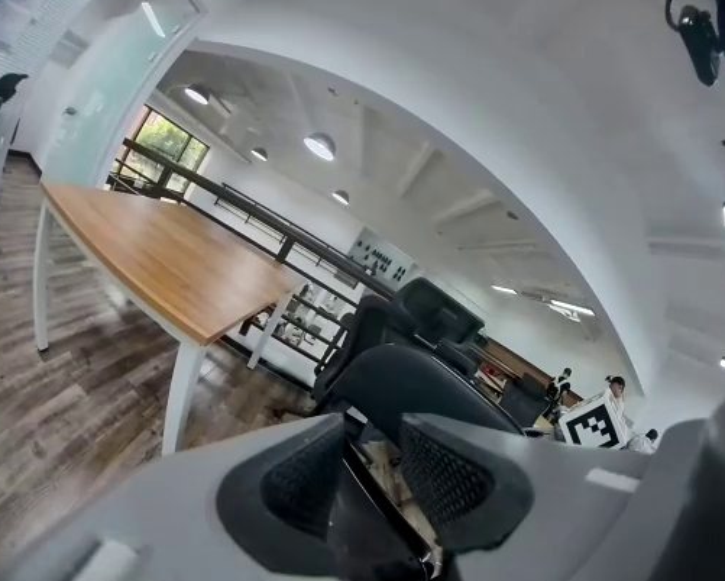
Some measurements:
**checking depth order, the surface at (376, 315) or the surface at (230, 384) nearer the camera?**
surface at (376, 315)

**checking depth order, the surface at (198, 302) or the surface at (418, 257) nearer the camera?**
surface at (198, 302)

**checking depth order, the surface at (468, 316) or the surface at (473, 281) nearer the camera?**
surface at (468, 316)

